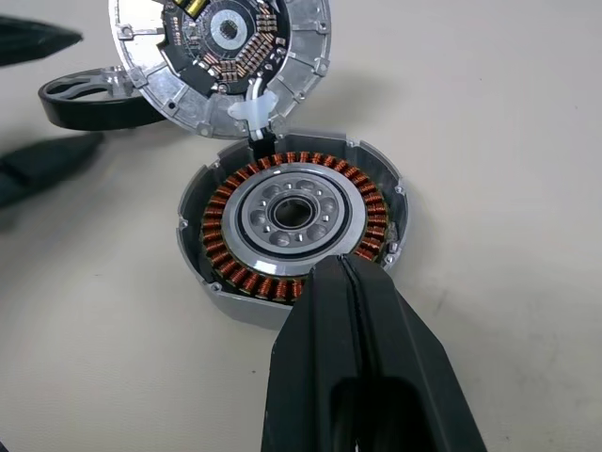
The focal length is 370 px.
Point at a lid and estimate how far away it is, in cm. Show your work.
Position in the image: (227, 68)
Edges: (127, 69), (327, 69)
Size in pixels = 327 - 127 = 200 px
Physical size ~ 8.7 cm
Depth = focal length * physical size / size in pixels = 370 * 8.7 / 200 = 16.1 cm
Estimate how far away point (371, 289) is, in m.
0.074
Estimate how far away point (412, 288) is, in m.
0.152
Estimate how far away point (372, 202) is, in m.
0.156
